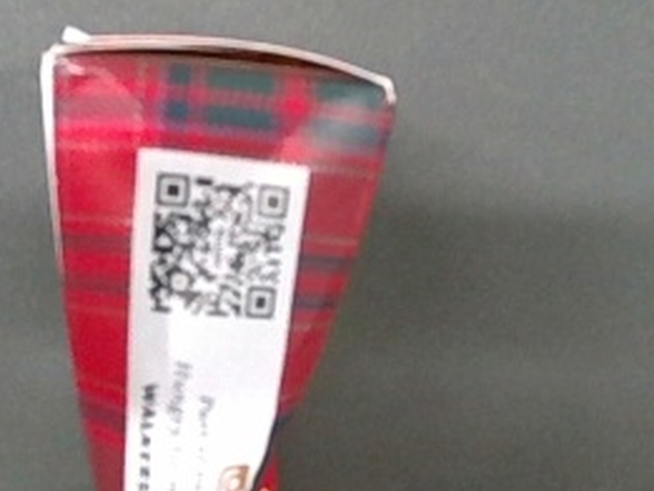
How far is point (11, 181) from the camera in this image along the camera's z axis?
21.0 cm

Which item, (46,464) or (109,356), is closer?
(109,356)

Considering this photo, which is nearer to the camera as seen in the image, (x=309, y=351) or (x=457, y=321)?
(x=309, y=351)

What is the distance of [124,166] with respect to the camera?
0.109 metres

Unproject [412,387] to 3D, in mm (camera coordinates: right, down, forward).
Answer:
(20, 34, 231)

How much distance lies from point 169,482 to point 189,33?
12.2 cm

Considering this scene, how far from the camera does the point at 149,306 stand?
0.364 feet

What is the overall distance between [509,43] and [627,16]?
0.027 meters

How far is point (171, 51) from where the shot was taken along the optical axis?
11.1 centimetres

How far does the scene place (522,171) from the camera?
22.5 cm

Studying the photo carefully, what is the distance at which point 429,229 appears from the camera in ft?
0.737

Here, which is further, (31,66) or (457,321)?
(457,321)

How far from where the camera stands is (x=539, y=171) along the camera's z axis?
0.741 feet

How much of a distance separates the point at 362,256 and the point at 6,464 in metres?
0.096

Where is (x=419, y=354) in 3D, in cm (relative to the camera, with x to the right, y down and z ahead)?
(2.1, 2.6, 23.0)

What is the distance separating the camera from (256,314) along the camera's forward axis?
0.113 metres

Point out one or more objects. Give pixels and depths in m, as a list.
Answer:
- box (211, 291): 0.112 m

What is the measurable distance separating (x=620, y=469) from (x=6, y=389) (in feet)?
0.487
